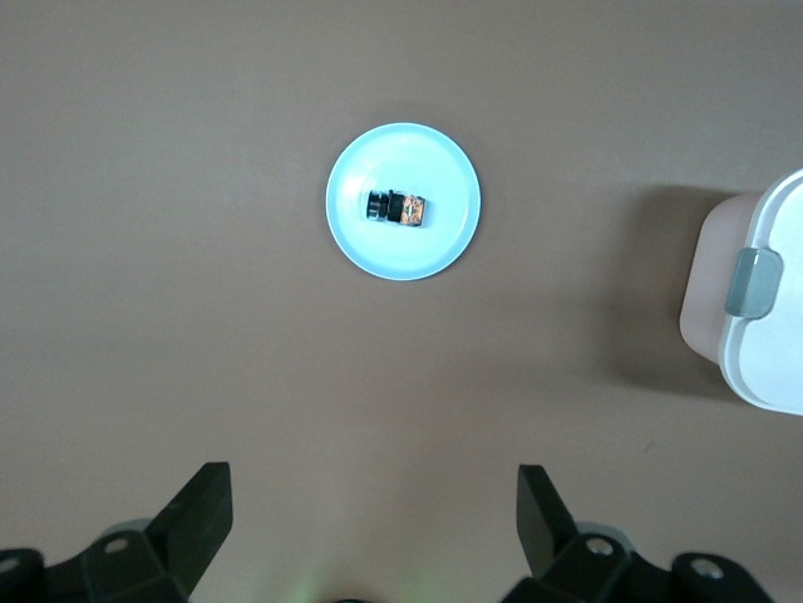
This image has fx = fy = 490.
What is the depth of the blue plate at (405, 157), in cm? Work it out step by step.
Actual size ≈ 18.4 cm
Edges: (403, 123), (403, 279)
Size in the image = 279 − 123 = 156 px
Depth = focal length × actual size ÷ size in the image = 490 × 18.4 ÷ 156 = 57.8 cm
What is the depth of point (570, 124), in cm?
57.8
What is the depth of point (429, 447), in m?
0.650
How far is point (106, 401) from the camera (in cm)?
65.7
